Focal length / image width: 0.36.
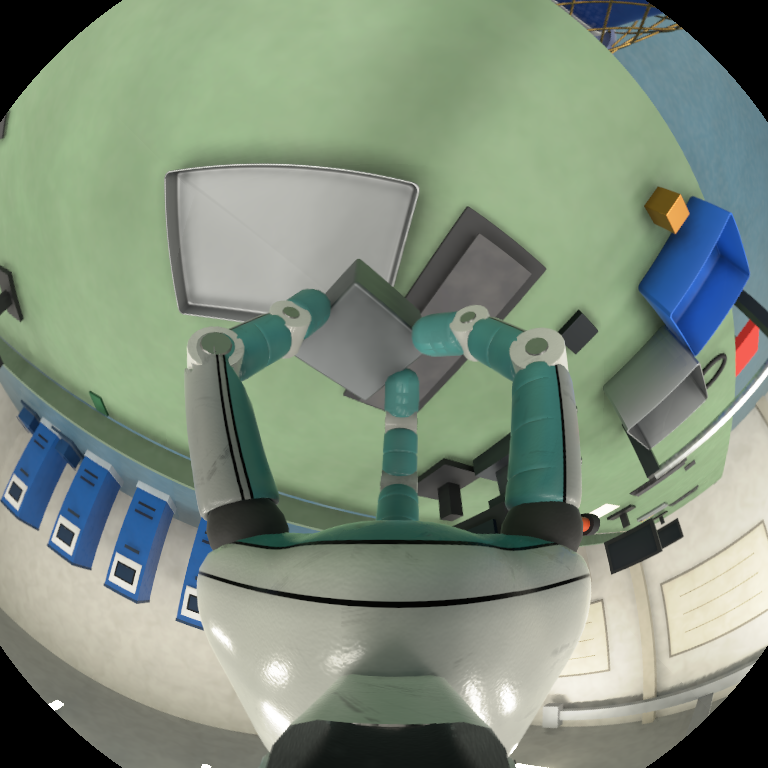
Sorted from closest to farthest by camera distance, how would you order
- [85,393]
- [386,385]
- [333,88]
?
[386,385], [333,88], [85,393]

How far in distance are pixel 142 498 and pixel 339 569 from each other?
5452mm

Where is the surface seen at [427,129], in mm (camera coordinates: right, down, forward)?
(47, -277, 213)

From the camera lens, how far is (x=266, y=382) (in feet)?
1.589

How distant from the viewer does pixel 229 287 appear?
0.349m

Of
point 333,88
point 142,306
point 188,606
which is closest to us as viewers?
point 333,88

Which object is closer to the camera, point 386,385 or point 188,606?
point 386,385

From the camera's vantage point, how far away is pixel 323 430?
0.577 m

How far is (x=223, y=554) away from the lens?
0.122 ft

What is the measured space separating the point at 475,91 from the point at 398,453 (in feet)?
1.199

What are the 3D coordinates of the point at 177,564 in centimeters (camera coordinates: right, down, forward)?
(-462.0, 403.9, 412.3)

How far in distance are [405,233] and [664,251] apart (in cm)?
42.5

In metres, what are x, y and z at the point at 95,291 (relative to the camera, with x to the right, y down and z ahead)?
(-0.580, -0.186, 0.324)

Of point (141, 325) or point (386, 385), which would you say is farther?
point (141, 325)

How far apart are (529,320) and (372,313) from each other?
349 mm

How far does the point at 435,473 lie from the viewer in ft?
2.124

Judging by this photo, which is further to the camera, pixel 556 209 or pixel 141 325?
pixel 141 325

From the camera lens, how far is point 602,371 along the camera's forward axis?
0.438 m

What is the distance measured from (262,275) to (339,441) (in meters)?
0.387

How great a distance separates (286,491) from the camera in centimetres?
82.2

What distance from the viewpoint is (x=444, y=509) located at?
64.2 cm

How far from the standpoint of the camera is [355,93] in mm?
183

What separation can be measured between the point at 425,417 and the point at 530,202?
41.2 cm
